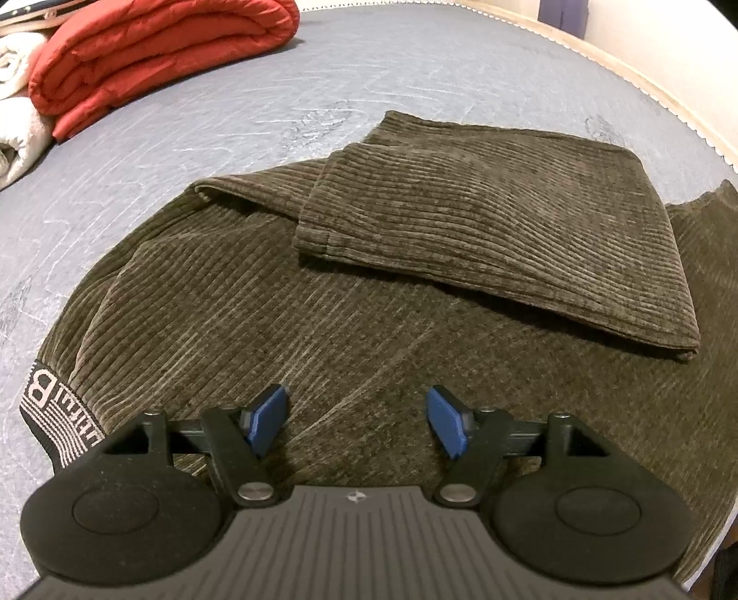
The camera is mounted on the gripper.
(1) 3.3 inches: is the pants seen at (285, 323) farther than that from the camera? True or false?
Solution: true
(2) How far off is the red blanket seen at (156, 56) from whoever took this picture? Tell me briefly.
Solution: I'd say 18.4 inches.
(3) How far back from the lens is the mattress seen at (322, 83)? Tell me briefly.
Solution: It's about 17.6 inches away.
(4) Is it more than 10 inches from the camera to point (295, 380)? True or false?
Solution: false
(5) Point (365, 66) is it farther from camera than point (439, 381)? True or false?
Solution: true
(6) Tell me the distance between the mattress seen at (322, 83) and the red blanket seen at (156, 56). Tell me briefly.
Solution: 16.0 inches
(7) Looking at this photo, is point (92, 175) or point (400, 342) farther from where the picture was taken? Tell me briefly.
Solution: Farther: point (92, 175)
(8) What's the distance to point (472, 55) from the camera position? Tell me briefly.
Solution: Point (472, 55) sits about 21.7 inches away.
